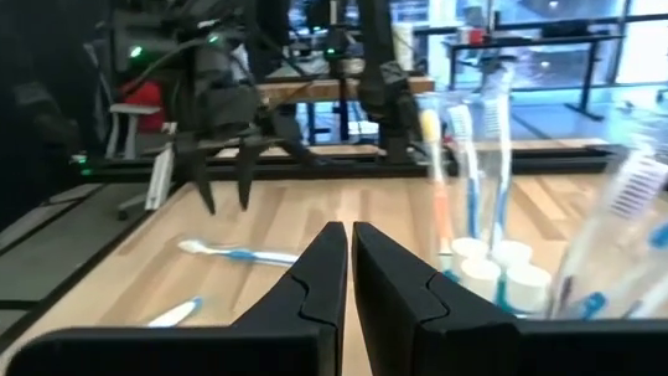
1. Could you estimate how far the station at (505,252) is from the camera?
Relative to the camera, the station at (505,252) sits at a depth of 27.4 cm.
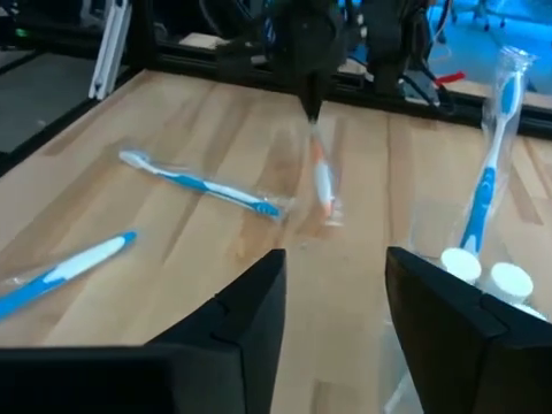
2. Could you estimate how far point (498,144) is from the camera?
Relative to the camera, point (498,144) sits at a depth of 24.6 cm.
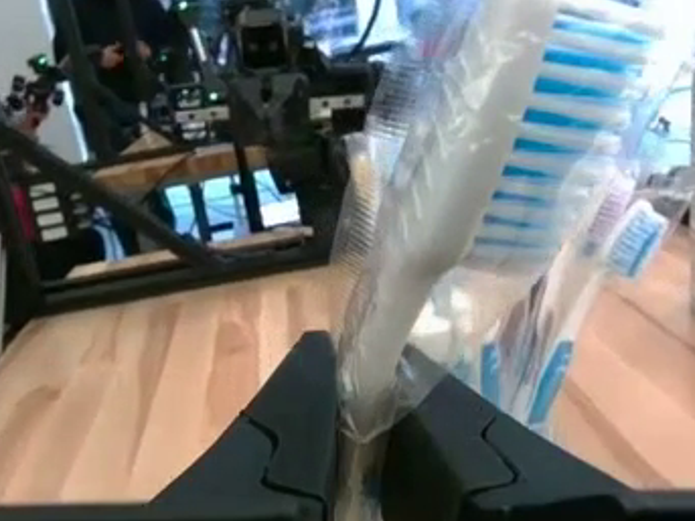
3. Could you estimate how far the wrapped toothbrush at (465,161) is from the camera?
Relative to the camera, the wrapped toothbrush at (465,161) sits at a depth of 7.2 cm.
